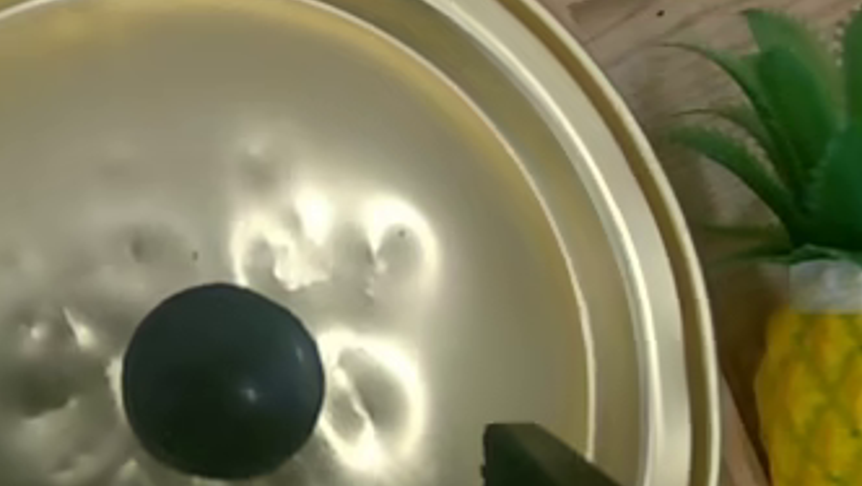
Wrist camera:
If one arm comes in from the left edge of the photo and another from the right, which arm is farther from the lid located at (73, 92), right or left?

Right

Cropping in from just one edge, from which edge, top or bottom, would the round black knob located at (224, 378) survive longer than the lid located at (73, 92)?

Top

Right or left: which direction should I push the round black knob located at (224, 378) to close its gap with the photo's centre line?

Right

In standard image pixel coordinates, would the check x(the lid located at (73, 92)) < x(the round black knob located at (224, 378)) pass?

Yes

